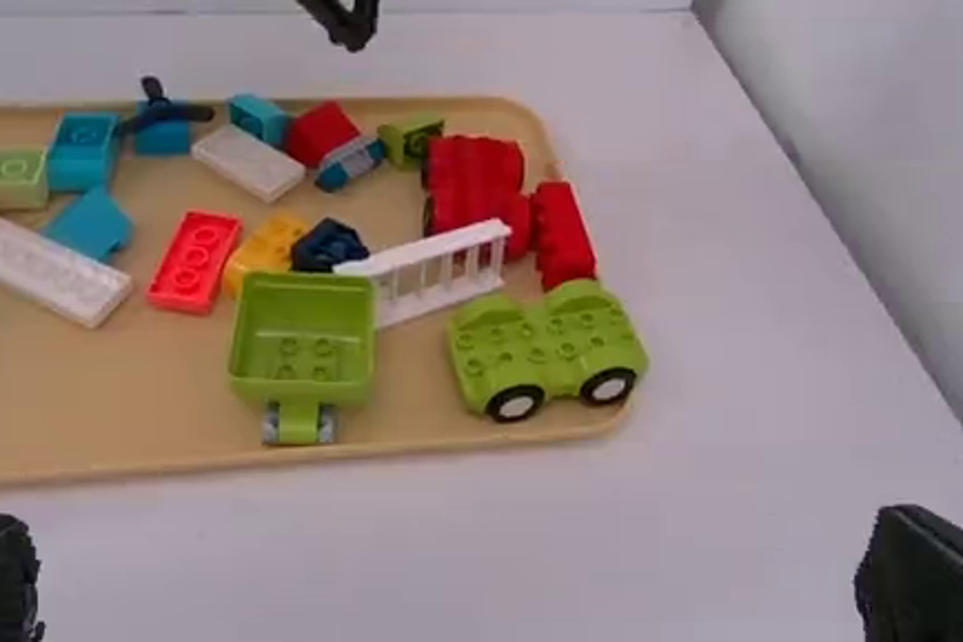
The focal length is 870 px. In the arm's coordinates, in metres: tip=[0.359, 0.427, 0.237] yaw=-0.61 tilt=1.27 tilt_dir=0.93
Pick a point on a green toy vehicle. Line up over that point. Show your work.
Green toy vehicle: pixel (571, 343)
Going straight down, the gripper lands: below the image
Gap right in the image ≈ 0.083 m
Gap up in the image ≈ 0.236 m
Image right, in the arm's axes = (cos(yaw), sin(yaw)) = (cos(-0.61), sin(-0.61)) = (0.820, -0.573)
Image up, in the arm's axes = (-sin(yaw), cos(yaw)) = (0.573, 0.820)
Move = gap right × image right + gap up × image up = 0.083 × (0.820, -0.573) + 0.236 × (0.573, 0.820) = (0.203, 0.146) m
Goal = tip + move = (0.359, 0.427) + (0.203, 0.146) = (0.562, 0.573) m
Length of the move = √(0.203² + 0.146²) = 0.250 m
Lined up to begin with (within 0.02 m)? 0.250 ≥ 0.02, so no
